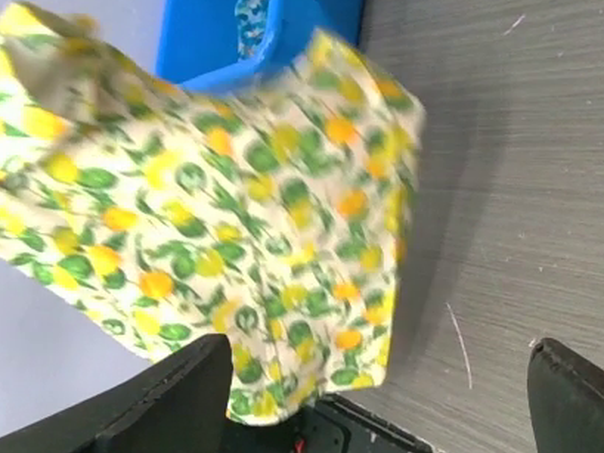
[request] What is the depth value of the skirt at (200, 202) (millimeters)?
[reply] About 445 millimeters.
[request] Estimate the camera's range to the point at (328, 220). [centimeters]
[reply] About 46.3 centimeters.
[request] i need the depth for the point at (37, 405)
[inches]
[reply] About 34.4 inches.
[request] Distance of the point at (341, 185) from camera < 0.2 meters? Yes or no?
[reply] No.
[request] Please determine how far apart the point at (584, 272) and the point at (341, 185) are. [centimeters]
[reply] About 18.7 centimeters.
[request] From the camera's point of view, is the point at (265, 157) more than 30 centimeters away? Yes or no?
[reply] Yes.
